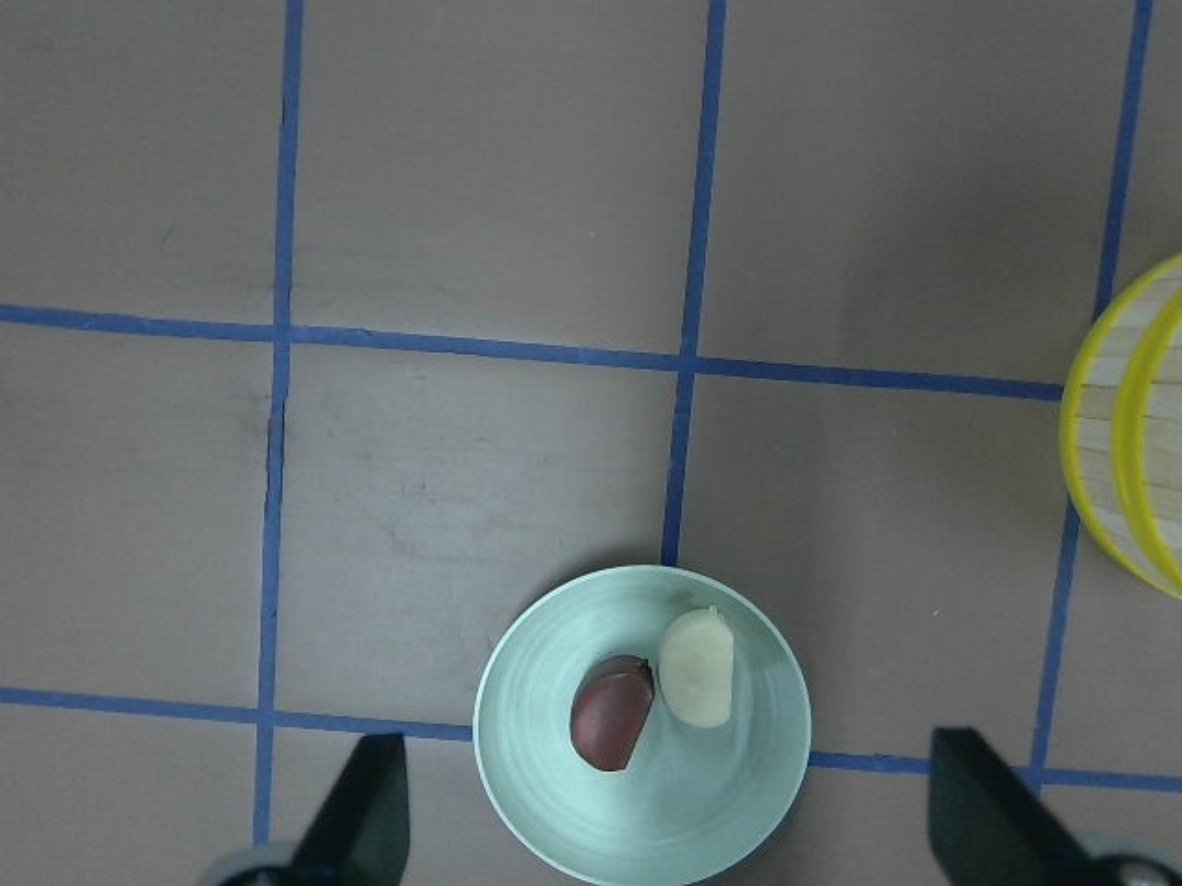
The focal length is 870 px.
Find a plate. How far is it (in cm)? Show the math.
Pixel: (699, 794)
Endpoints: (473, 726), (809, 726)
Size in pixels = 809 - 473 = 336 px
Real size ≈ 20.0 cm
Depth = focal length · real size / size in pixels = 870 · 20.0 / 336 = 51.8 cm
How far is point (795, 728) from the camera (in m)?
0.519
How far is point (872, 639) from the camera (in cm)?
53.6
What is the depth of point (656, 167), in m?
0.491
